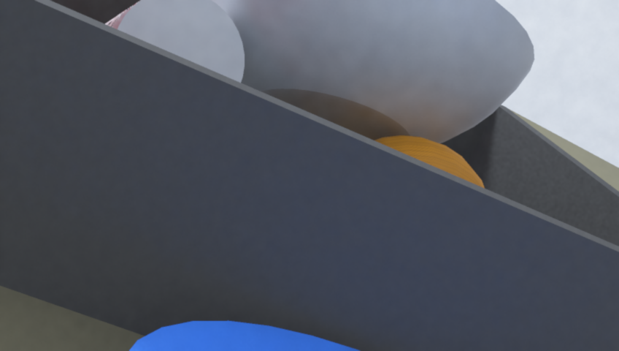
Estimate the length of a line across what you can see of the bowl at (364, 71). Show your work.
Actual span ≈ 10.8 cm
Edge pixels: (244, 71), (528, 71)
Apparent span = 528 − 244 = 284 px
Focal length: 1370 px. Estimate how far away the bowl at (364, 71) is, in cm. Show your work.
Depth = focal length × actual span ÷ apparent span = 1370 × 10.8 ÷ 284 = 52.1 cm
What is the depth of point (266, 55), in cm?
48.9
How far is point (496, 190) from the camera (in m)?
0.637
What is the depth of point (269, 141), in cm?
37.4
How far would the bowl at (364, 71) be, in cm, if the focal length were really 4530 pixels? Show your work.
Depth = focal length × actual span ÷ apparent span = 4530 × 10.8 ÷ 284 = 172.3 cm
